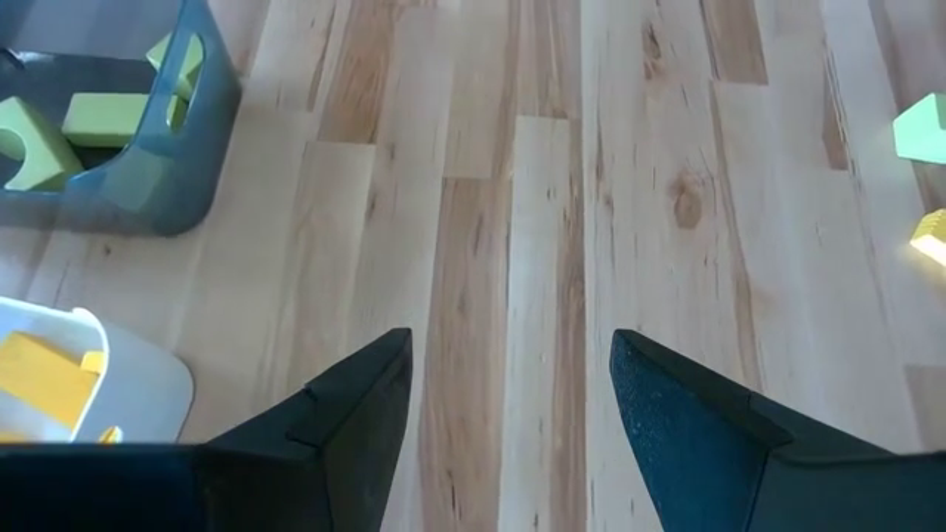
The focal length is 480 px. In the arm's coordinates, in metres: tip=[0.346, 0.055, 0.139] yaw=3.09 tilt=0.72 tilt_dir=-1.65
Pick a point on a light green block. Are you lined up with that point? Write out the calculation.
Light green block: at (34, 145)
Where the gripper would land if lowered vertically: (489, 412)
Offset right in the picture ≈ -0.246 m
Offset up in the picture ≈ 0.133 m
Picture right, in the arm's axes = (cos(yaw), sin(yaw)) = (cos(3.09), sin(3.09)) = (-0.999, 0.052)
Picture up, in the arm's axes = (-sin(yaw), cos(yaw)) = (-0.052, -0.999)
Move = offset right * picture right + offset up * picture up = -0.246 * (-0.999, 0.052) + 0.133 * (-0.052, -0.999) = (0.239, -0.146) m
Goal = tip + move = (0.346, 0.055) + (0.239, -0.146) = (0.585, -0.091) m
Distance to move = sqrt(0.239^2 + (-0.146)^2) = 0.280 m
Lined up (within 0.02 m)? 0.280 >= 0.02, so no
